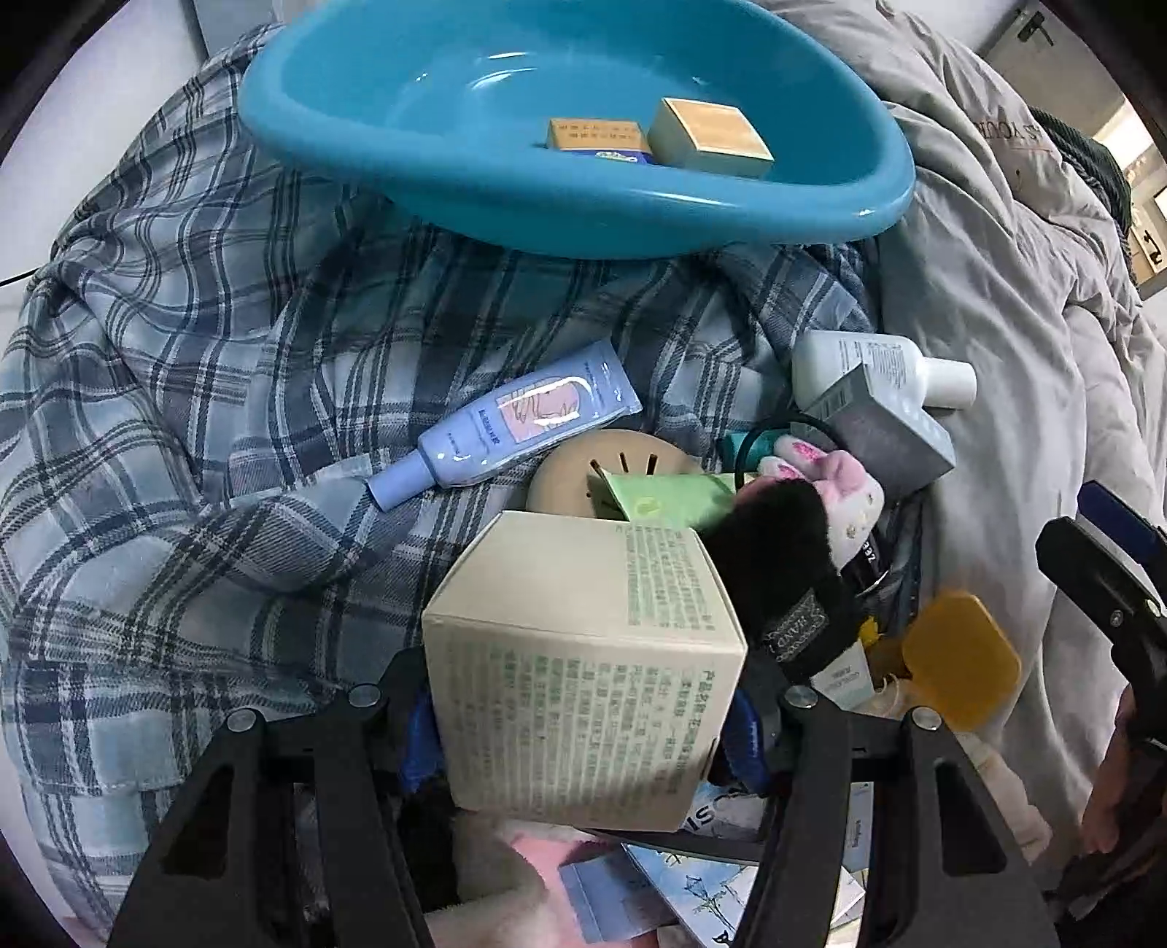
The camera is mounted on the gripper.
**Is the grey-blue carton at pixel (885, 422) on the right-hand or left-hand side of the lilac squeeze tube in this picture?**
Right

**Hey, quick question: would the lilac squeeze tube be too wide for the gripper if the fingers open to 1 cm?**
Yes

